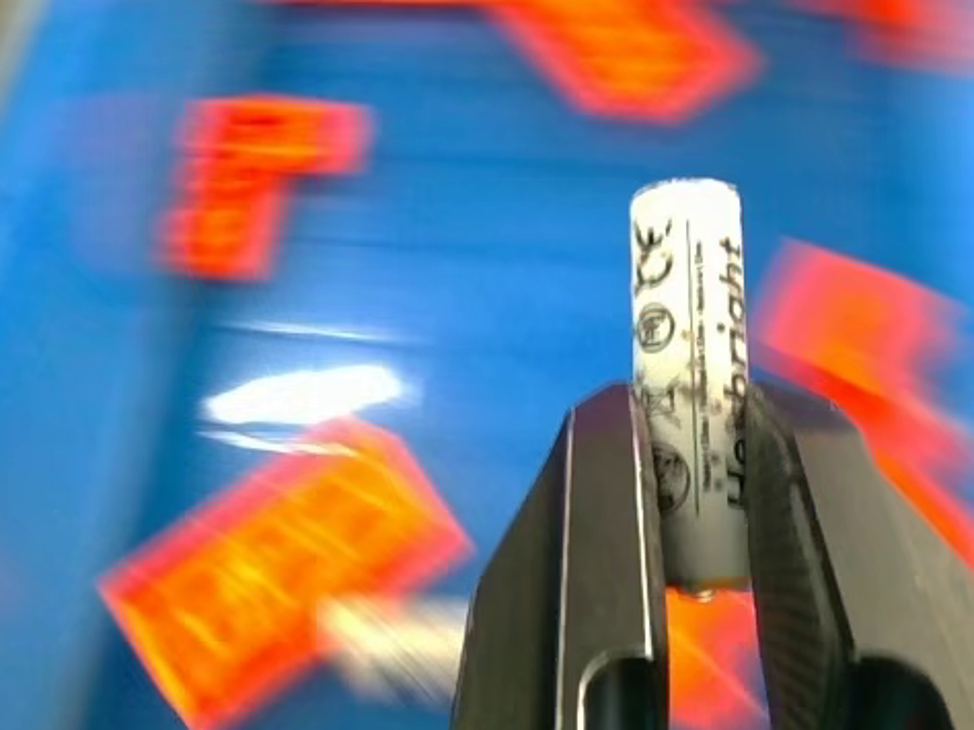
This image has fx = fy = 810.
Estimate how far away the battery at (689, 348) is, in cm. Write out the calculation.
Actual size ≈ 4.8 cm
Edges: (684, 179), (698, 590)
Size in pixels = √((698 − 684)² + (590 − 179)²) = 411 px
Distance from the camera = focal length × actual size / size in pixels = 810 × 4.8 / 411 = 9.5 cm
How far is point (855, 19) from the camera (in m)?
0.22
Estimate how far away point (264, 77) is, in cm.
21.3
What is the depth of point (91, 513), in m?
0.16
